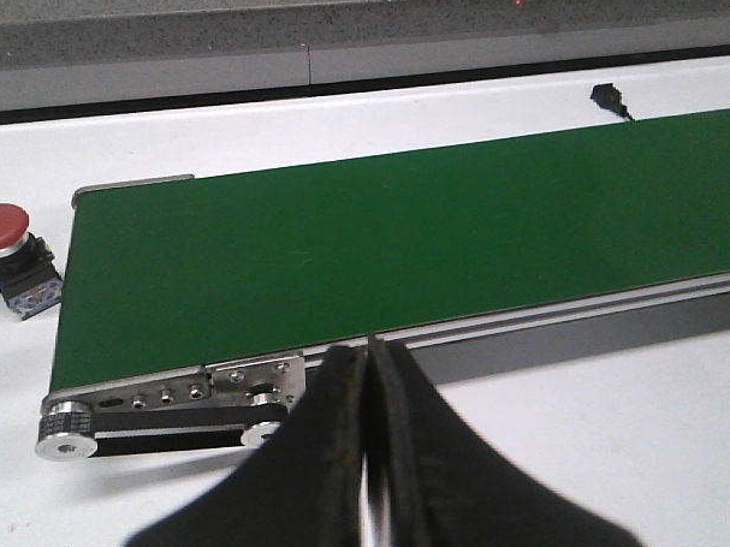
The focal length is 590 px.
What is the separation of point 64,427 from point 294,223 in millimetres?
172

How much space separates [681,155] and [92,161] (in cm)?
47.6

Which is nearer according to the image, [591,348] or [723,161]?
[591,348]

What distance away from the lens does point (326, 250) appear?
0.365 meters

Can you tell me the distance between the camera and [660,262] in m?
0.364

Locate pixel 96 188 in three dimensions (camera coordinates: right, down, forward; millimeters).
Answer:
(-179, -57, 394)

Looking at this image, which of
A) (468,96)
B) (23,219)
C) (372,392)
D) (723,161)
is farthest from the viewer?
(468,96)

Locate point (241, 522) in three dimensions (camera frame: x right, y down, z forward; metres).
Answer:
(-0.013, 0.026, 0.063)

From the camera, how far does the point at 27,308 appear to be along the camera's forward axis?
402 mm

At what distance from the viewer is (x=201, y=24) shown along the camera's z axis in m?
0.507

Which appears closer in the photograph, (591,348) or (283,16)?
(591,348)

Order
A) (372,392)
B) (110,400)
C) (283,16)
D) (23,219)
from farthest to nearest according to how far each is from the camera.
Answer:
(283,16), (23,219), (110,400), (372,392)

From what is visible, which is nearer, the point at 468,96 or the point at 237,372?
the point at 237,372

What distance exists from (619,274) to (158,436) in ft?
0.912

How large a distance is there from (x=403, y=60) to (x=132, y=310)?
0.382 metres

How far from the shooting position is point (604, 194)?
403 mm

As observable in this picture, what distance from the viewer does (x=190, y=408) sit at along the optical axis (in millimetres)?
320

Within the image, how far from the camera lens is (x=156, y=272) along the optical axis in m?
0.351

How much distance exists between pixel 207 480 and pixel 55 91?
1.290ft

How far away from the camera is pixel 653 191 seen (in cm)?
40.5

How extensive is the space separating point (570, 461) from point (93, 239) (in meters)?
0.318

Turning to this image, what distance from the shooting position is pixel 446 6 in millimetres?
540

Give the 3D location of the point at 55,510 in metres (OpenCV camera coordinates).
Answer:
(-0.169, 0.129, 0.330)
